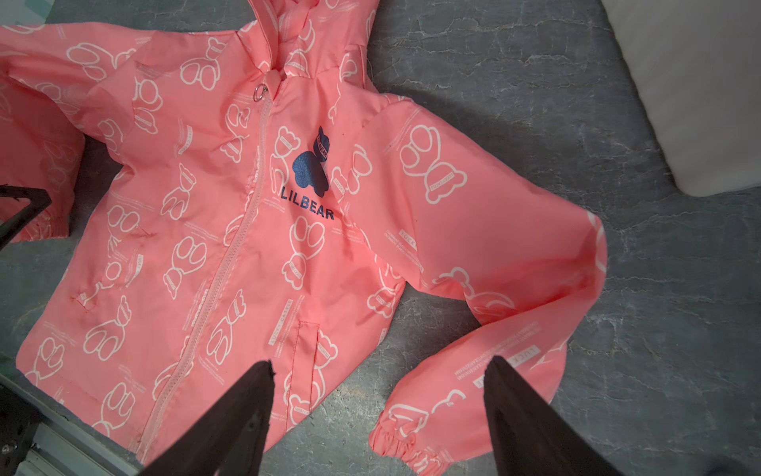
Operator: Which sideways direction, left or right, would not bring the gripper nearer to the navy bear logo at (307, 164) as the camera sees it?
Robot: right
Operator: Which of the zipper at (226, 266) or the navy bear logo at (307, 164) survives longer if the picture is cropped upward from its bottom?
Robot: the navy bear logo
